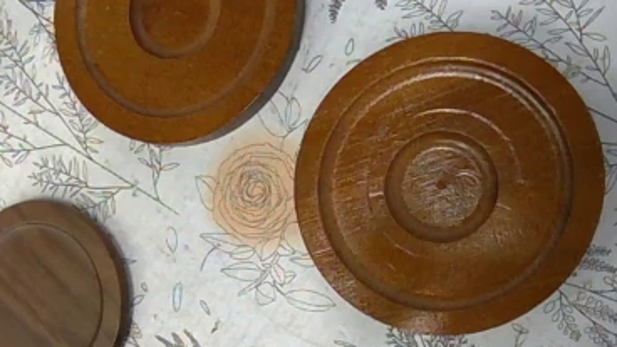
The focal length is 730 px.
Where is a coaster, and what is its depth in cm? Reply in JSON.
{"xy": [450, 180], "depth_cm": 26.5}
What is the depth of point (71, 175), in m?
0.33
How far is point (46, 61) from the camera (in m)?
0.33
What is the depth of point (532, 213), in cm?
25.4
